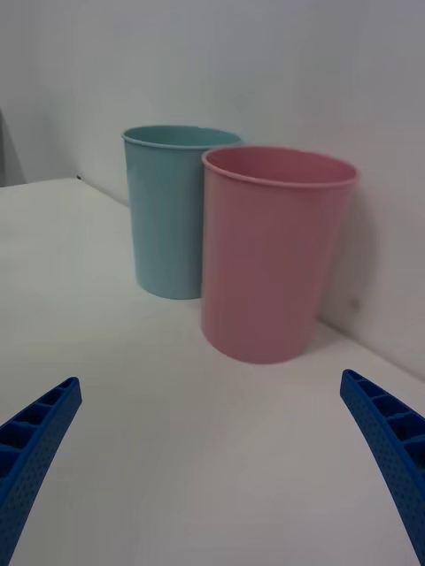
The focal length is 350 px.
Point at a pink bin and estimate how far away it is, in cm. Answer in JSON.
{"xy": [266, 265], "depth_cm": 35.0}
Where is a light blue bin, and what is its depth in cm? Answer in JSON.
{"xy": [168, 220], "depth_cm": 45.4}
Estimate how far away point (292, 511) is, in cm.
28.2
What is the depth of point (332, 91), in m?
0.389
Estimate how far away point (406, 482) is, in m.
0.088
